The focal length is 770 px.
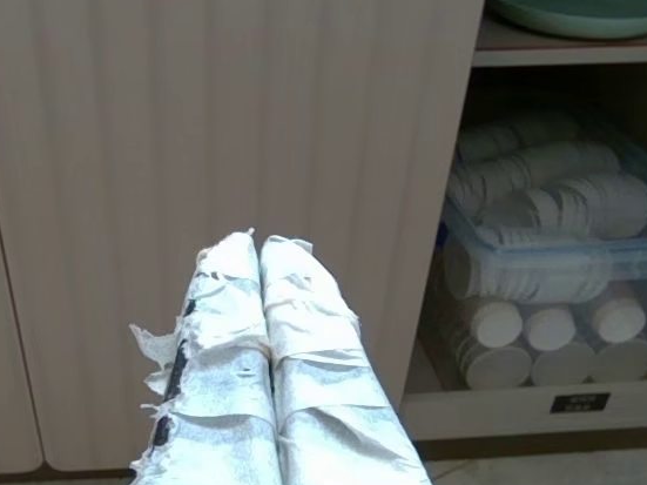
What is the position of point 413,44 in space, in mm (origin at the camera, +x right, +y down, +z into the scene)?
(70, -164, 675)

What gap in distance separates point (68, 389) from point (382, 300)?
35.5 centimetres

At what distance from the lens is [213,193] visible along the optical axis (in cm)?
71.1

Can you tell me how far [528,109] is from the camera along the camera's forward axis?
4.142ft

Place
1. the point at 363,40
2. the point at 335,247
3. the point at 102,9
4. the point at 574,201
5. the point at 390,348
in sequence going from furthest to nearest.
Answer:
the point at 574,201 → the point at 390,348 → the point at 335,247 → the point at 363,40 → the point at 102,9

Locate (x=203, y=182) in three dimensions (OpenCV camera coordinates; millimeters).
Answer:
(-112, -55, 702)

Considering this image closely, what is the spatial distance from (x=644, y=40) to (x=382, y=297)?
0.378 metres

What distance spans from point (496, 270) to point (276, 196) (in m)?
0.313

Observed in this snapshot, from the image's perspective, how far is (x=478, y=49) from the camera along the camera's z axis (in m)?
0.836

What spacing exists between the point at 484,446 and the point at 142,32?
71.5 centimetres

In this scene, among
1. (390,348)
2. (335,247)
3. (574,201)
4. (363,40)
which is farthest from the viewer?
(574,201)

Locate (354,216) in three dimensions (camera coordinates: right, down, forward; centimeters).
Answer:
(2.5, -2.4, 76.0)

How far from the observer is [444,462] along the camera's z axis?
102.4 centimetres

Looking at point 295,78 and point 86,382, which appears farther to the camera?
point 86,382

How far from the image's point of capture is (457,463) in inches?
40.39

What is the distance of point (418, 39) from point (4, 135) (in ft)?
1.178

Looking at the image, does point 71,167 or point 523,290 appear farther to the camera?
point 523,290

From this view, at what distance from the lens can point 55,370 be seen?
788 mm

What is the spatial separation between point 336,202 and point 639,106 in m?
0.619

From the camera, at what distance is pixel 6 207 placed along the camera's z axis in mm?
669

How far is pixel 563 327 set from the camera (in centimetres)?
98.6

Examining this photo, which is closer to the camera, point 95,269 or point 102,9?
point 102,9

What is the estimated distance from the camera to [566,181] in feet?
3.500
